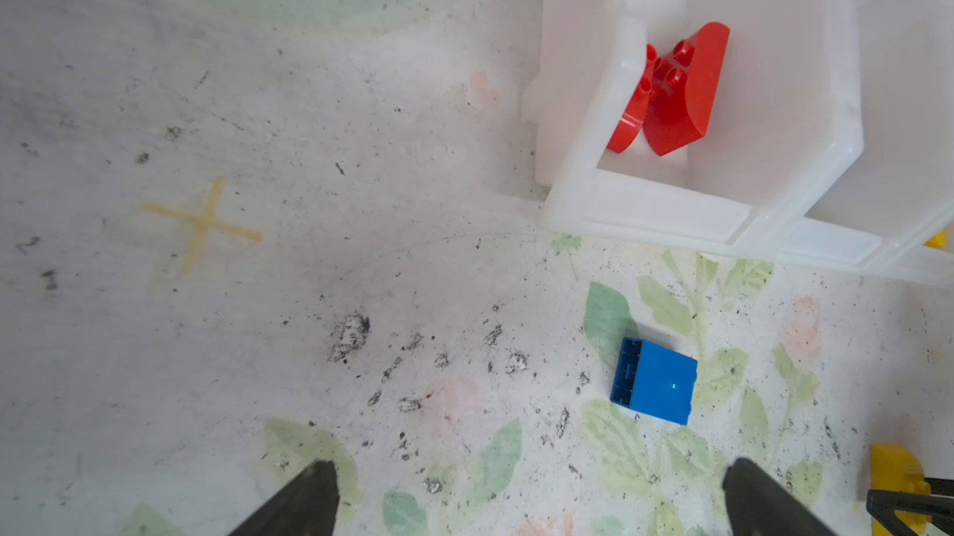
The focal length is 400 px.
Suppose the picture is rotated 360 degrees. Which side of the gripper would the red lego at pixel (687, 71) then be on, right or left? Right.
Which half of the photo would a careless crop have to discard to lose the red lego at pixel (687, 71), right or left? Right.
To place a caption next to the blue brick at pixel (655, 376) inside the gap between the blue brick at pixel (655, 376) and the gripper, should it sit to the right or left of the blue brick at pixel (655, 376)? Left.
